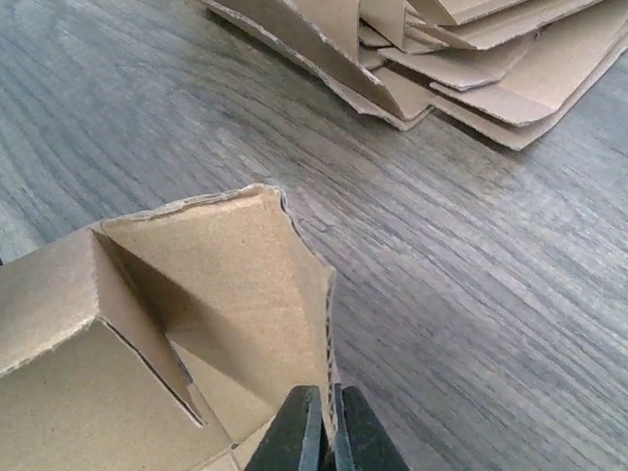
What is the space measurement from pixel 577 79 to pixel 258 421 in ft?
0.915

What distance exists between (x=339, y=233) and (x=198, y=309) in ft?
0.375

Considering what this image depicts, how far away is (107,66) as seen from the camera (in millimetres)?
294

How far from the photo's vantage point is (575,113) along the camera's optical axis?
28.5 cm

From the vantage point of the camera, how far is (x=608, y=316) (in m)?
0.209

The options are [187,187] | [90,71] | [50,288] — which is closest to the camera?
[50,288]

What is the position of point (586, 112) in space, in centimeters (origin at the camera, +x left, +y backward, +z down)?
(-16.9, -28.6, -7.6)

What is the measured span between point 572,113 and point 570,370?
0.168 meters

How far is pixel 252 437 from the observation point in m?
0.140

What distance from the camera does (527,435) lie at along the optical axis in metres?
0.179

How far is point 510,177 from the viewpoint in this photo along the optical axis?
0.254 meters

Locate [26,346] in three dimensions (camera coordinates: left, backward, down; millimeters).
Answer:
(55, -88, 21)

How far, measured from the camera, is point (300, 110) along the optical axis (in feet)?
0.911

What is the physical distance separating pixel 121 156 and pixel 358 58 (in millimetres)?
147

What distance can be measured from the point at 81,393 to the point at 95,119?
21.1 cm

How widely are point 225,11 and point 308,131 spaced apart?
0.084 m

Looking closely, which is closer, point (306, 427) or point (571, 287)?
point (306, 427)

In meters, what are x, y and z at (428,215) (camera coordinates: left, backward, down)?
(-0.059, -0.237, -0.010)

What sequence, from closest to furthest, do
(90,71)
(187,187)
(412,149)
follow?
(187,187), (412,149), (90,71)

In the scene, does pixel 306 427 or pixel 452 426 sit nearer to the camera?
pixel 306 427

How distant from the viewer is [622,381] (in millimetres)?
193

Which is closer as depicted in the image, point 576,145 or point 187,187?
point 187,187

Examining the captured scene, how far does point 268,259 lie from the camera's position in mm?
113
